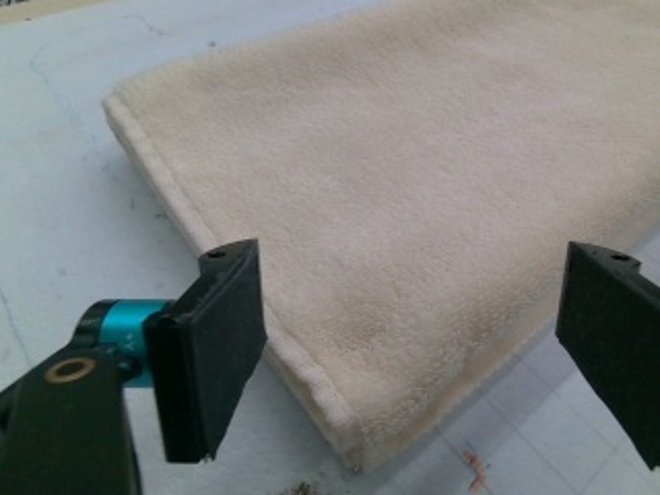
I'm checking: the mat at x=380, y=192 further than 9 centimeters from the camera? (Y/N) Y.
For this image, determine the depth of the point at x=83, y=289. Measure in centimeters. 17.1
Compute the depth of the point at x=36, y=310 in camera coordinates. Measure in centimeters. 16.6
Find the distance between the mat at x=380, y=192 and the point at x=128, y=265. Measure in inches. 3.9
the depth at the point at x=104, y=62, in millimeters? 269
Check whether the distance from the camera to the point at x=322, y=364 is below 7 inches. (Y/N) Y.
